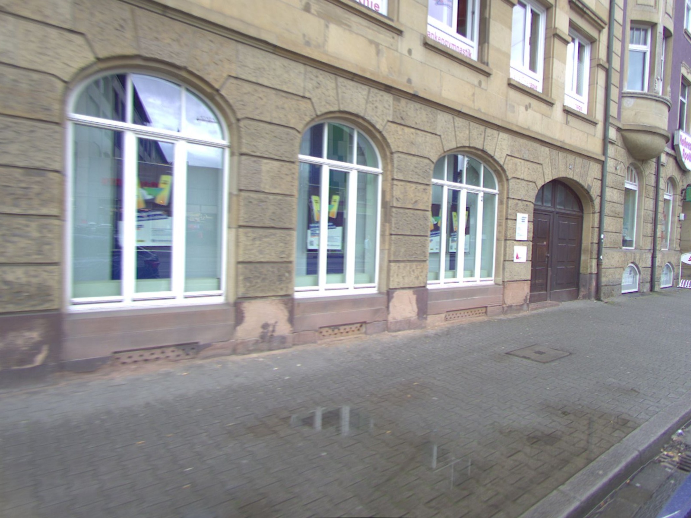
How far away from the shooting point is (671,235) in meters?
14.6

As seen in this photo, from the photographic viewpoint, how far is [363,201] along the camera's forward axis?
6.60 m

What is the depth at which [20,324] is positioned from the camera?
12.0ft

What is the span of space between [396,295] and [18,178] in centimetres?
448

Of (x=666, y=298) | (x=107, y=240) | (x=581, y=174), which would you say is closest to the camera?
(x=107, y=240)

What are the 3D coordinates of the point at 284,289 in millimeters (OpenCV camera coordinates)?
(-724, 357, 5163)

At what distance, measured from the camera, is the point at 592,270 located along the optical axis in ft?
34.4

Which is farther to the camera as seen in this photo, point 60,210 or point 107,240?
point 107,240

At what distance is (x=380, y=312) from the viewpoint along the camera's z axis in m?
6.15

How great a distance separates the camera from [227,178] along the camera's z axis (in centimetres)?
483

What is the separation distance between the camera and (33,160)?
366cm

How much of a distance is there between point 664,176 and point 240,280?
46.9 ft

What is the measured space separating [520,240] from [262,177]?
5.54 m

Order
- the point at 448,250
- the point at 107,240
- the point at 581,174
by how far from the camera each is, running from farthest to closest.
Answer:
the point at 581,174 → the point at 448,250 → the point at 107,240

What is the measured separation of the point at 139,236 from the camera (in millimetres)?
4730

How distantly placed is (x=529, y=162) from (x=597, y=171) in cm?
315

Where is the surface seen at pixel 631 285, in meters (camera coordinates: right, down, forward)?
(8.29, 0.75, 12.06)

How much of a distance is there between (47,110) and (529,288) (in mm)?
8085

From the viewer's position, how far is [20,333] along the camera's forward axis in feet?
12.0

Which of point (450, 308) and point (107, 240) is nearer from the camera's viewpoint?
point (107, 240)

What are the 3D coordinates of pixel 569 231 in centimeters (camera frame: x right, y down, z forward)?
(542, -65, 1011)

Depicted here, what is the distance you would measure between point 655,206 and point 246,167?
13347 millimetres

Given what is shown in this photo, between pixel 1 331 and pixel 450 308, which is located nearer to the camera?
pixel 1 331
